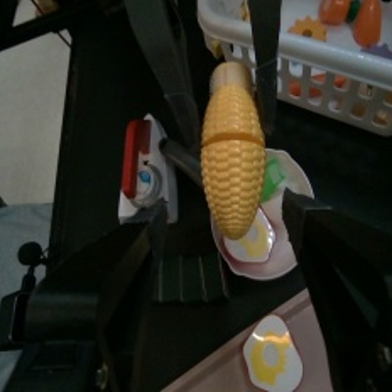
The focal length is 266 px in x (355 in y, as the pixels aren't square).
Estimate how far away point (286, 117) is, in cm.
36.8
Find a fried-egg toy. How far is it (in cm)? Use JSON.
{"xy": [271, 357], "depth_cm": 25.9}
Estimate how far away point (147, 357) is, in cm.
29.5
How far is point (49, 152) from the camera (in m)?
1.40
